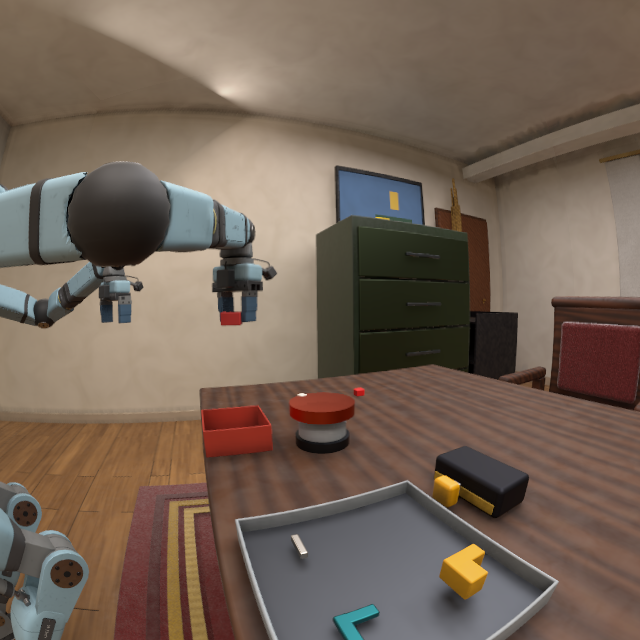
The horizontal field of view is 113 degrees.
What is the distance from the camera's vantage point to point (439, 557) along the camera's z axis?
0.265 metres

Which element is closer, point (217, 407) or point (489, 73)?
point (217, 407)

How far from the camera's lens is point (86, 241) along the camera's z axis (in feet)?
0.705

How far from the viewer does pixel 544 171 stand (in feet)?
10.913

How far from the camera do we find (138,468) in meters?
1.766

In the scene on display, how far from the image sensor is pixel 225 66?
2027 millimetres

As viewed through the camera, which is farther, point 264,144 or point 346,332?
point 264,144

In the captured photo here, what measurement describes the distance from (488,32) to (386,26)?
0.762 metres

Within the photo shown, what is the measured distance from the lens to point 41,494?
120.2cm

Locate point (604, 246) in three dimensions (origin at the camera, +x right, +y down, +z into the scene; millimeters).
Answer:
(3312, -856, 2689)

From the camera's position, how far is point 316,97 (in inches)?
102.62

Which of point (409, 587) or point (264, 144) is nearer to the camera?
point (409, 587)

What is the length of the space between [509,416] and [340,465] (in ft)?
1.529

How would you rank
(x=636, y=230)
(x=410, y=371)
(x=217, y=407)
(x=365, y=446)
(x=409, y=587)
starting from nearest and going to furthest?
1. (x=409, y=587)
2. (x=365, y=446)
3. (x=217, y=407)
4. (x=410, y=371)
5. (x=636, y=230)

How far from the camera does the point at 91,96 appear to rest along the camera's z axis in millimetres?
1968

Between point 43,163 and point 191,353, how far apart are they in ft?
8.216

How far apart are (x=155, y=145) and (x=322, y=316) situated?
92.02 inches

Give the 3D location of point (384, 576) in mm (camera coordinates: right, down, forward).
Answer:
(64, 255, 248)

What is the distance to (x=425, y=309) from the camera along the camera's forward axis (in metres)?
2.577

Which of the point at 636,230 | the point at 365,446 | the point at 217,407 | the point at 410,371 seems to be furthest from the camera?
the point at 636,230

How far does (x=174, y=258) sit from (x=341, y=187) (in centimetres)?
179.8

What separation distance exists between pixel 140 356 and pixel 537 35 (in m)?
4.224

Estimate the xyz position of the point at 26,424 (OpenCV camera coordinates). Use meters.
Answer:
(-2.774, 0.988, 2.065)
